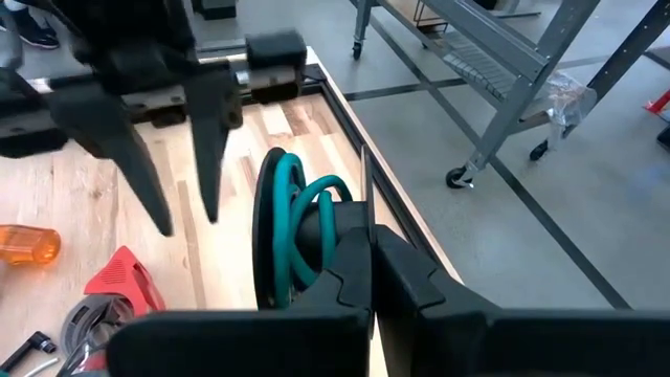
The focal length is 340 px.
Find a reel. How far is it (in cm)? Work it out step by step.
Position in the image: (300, 225)
Endpoints: (253, 228), (374, 226)
Span in the image = sqrt((374 - 253)**2 + (228 - 226)**2) = 121 px
True span ~ 3.9 cm
Depth = focal length * true span / span in the image = 340 * 3.9 / 121 = 11.0 cm
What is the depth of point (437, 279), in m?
0.07
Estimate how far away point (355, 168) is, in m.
0.62
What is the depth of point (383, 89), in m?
2.14
